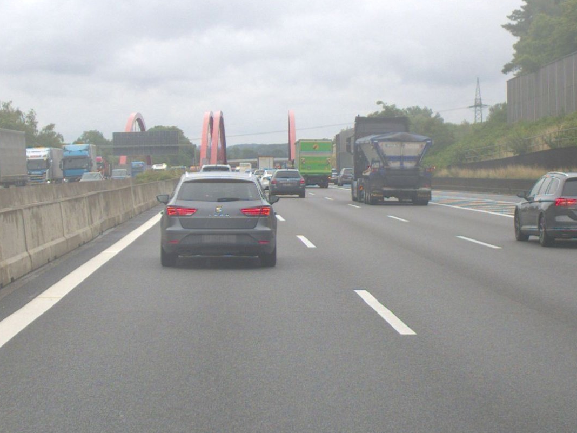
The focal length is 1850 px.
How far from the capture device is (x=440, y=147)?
73481mm

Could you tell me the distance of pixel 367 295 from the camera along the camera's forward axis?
21958 millimetres

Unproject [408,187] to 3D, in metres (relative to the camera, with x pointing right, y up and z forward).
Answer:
(4.78, 1.15, 73.63)

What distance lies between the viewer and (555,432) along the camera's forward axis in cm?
1081

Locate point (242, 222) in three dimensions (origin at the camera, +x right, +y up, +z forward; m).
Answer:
(-0.63, -0.09, 25.31)

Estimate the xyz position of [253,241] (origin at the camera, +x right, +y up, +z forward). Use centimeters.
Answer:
(-48, -34, 2505)

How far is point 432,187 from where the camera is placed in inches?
2904

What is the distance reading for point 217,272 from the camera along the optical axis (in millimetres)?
25944

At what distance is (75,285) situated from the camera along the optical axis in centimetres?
2336

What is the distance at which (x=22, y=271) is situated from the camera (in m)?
23.2

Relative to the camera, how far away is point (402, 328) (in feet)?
57.3

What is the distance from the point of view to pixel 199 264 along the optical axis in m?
28.2
